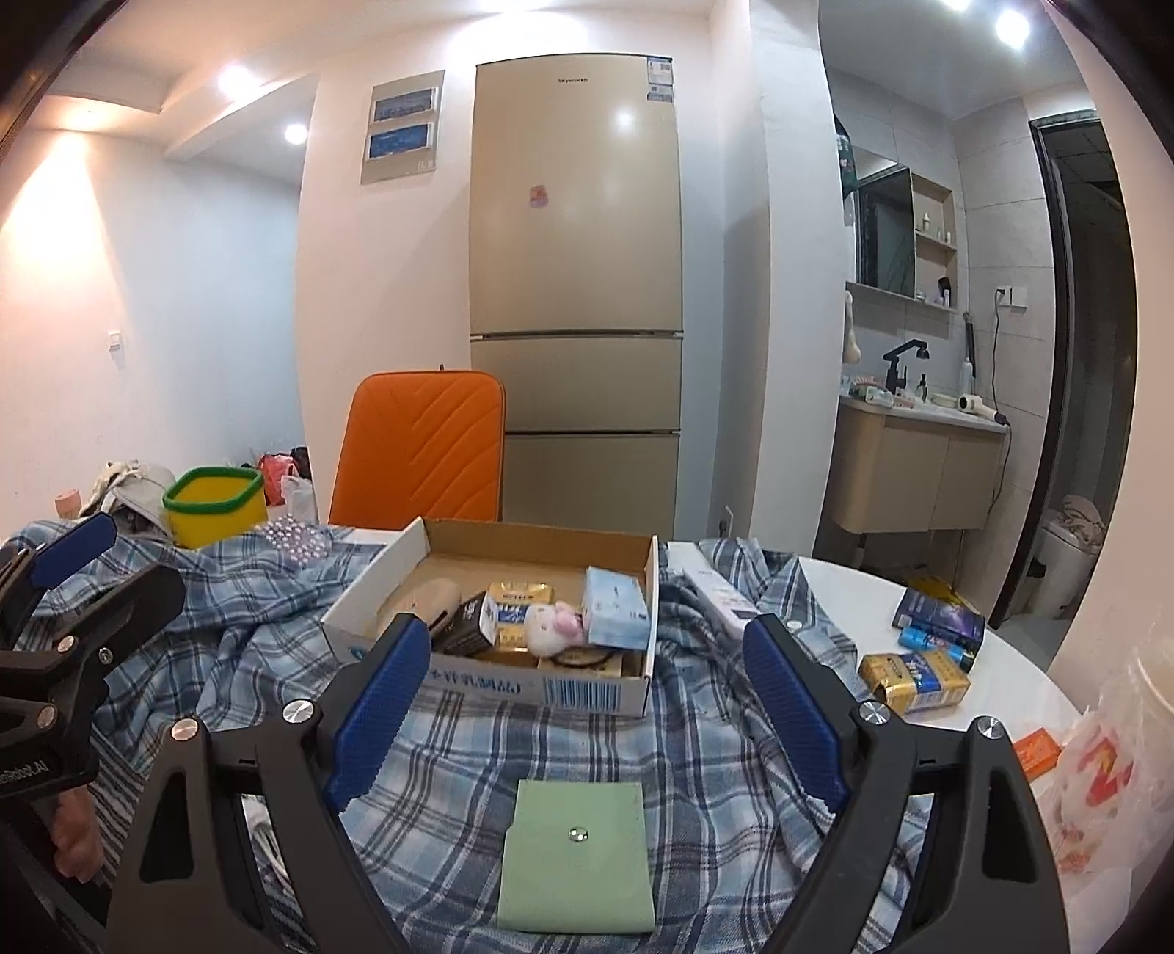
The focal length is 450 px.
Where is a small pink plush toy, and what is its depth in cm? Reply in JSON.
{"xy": [552, 624], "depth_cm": 28.8}
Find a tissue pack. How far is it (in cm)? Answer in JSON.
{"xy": [615, 609], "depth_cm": 29.1}
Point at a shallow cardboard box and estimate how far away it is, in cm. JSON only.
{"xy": [514, 685], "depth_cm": 27.0}
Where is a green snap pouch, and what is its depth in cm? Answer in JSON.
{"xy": [581, 854], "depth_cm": 16.9}
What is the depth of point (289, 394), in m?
2.92
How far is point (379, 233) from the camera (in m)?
1.38
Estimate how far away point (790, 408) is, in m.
1.15
